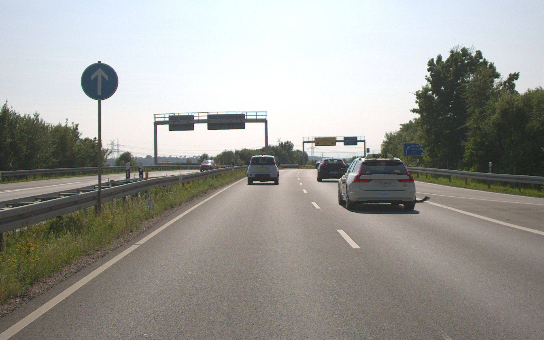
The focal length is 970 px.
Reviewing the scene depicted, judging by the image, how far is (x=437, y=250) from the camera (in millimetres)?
15366

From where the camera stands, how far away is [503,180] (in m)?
52.2

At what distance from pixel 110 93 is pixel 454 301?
11.4 metres

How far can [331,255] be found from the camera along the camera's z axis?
47.4ft

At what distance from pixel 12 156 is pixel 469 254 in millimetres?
66116

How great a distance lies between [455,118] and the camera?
6861cm

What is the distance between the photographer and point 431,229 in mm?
19332

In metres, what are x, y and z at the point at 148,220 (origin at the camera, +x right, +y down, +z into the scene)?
(-2.68, 1.18, 21.41)

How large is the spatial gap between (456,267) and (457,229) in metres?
6.49

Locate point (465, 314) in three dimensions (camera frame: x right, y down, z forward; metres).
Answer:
(1.87, 1.42, 9.33)

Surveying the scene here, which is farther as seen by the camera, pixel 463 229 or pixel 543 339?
pixel 463 229

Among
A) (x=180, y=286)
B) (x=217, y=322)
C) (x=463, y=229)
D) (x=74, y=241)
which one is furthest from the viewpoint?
(x=463, y=229)

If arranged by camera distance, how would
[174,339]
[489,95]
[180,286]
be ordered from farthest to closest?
[489,95] > [180,286] > [174,339]

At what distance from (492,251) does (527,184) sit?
35.0m

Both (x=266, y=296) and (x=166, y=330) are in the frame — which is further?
(x=266, y=296)

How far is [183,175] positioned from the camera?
33625mm

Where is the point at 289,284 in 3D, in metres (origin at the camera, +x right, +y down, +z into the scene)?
(0.22, 1.36, 11.31)

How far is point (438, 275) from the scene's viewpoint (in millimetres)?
12294

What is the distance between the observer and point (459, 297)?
10372 millimetres

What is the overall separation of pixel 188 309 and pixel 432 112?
61.4 metres

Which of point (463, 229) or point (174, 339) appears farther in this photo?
point (463, 229)

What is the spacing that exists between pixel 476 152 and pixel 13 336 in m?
50.0

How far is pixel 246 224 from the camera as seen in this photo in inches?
808
